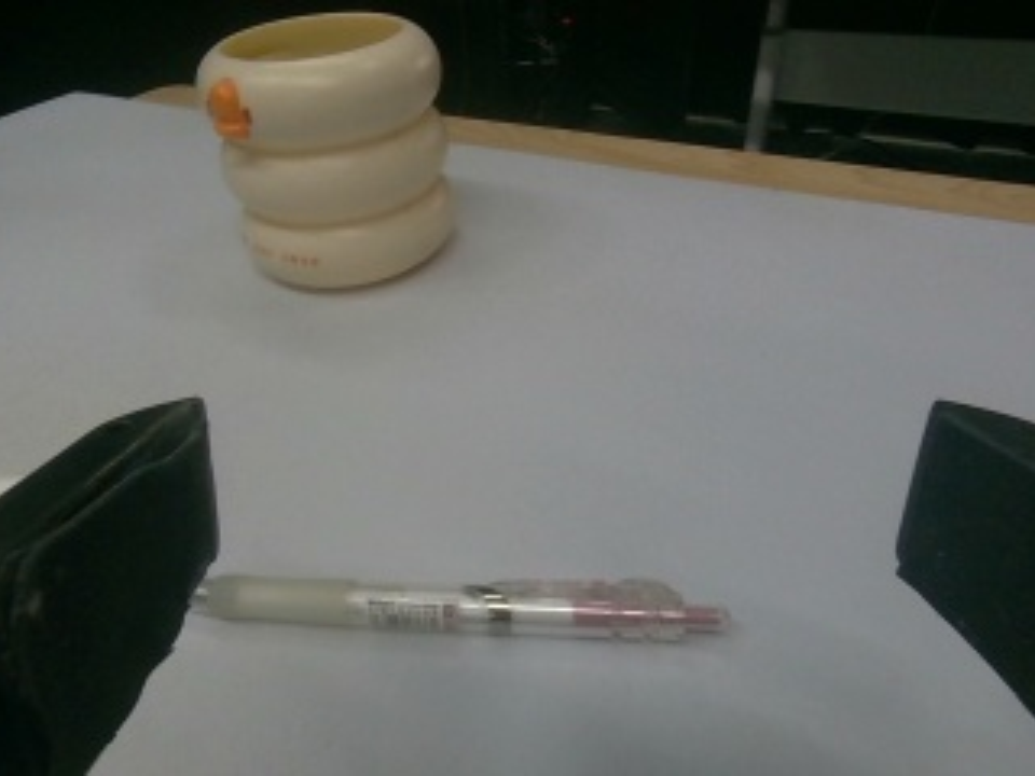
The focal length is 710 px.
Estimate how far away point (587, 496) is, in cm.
21.7
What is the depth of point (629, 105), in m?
1.915
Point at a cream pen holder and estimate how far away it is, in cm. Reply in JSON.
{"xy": [321, 82], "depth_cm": 26.2}
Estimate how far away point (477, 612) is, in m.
0.180
